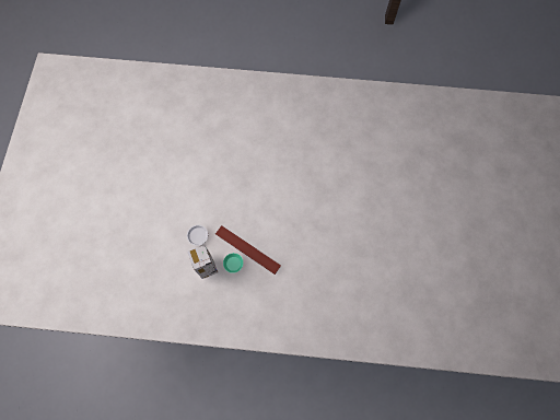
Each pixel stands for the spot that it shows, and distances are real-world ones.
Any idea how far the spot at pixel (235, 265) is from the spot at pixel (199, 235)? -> 5 inches
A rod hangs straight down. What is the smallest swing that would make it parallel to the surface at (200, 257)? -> 90 deg
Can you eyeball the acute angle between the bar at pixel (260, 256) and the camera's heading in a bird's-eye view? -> 56 deg
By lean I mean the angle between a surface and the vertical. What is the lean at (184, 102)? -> 90 deg
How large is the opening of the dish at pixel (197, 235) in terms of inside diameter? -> 2 inches
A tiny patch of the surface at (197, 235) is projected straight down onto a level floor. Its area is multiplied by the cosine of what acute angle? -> 1 deg
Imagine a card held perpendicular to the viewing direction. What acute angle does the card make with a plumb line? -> 71 deg
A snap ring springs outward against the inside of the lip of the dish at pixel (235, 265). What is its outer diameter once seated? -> 2 inches
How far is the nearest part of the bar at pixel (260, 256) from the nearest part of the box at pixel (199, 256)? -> 2 inches
